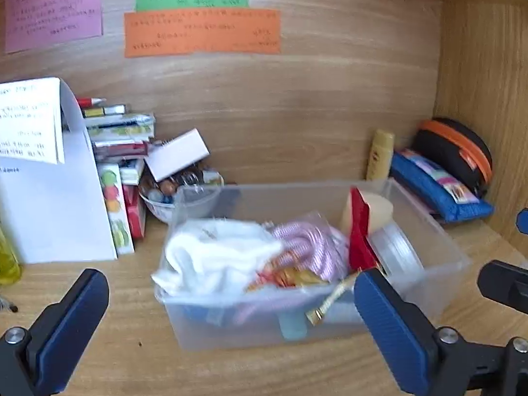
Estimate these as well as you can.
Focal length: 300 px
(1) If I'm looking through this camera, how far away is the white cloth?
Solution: 190 mm
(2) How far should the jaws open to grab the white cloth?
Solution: 52 mm
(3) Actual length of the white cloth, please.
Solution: 74 mm
